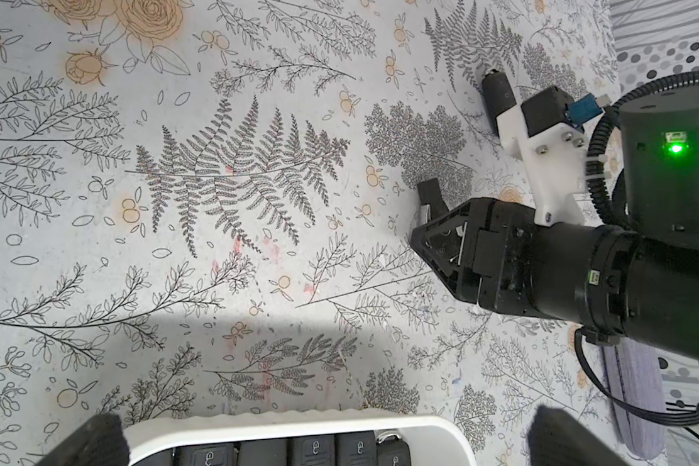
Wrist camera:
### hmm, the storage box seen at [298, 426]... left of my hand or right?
Left.

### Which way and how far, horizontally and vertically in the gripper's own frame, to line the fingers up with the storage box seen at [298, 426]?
Left: 0.4in, then down: 4.3in.

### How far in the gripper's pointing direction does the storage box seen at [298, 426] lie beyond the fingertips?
About 3.1in.

